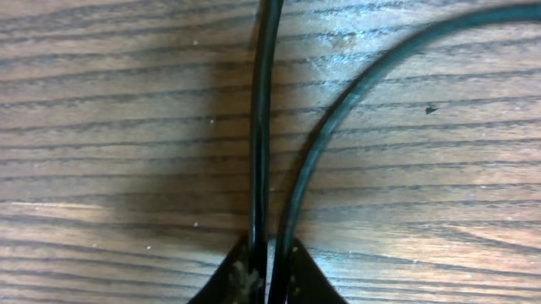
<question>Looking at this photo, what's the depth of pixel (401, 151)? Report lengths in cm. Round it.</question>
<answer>9cm</answer>
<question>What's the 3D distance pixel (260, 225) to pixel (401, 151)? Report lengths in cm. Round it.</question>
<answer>5cm</answer>
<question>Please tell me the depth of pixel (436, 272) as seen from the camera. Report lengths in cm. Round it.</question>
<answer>10cm</answer>
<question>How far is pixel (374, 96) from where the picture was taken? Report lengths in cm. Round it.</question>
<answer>8cm</answer>
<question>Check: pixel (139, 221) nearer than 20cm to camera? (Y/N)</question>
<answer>Y</answer>
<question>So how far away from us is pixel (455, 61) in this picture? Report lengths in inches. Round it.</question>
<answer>3in</answer>
